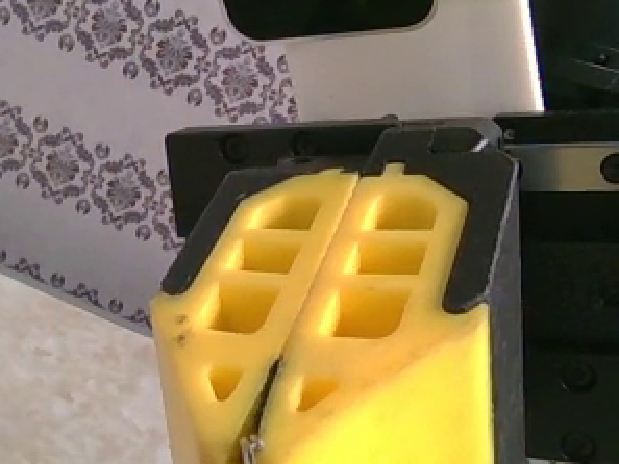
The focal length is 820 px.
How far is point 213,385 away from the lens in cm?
11.1

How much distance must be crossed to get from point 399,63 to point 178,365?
0.083m

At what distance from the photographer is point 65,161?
0.714 metres

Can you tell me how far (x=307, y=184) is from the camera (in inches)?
5.67

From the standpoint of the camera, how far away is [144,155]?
706 mm

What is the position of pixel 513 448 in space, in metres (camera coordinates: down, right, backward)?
(0.033, 0.031, -0.127)

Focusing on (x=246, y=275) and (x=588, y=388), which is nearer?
(x=246, y=275)

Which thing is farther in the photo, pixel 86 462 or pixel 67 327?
pixel 67 327

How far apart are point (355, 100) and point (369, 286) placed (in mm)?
65

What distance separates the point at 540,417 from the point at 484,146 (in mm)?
57

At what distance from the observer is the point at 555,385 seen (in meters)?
0.162

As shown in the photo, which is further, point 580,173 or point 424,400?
point 580,173

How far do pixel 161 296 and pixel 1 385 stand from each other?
454 mm

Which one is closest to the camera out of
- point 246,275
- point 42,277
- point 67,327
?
point 246,275

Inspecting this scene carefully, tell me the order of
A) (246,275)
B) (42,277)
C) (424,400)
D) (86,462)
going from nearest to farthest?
(424,400)
(246,275)
(86,462)
(42,277)

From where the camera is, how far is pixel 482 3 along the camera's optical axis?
0.153m

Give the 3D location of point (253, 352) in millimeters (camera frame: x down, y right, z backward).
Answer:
(16, -8, -111)

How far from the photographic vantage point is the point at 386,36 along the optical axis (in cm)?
16.2

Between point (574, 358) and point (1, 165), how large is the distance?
25.78 inches

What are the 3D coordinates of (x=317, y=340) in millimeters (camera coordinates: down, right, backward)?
(14, 1, -110)

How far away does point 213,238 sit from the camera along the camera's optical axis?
0.443 feet

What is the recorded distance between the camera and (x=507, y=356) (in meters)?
0.121

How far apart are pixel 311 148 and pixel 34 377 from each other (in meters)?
0.446
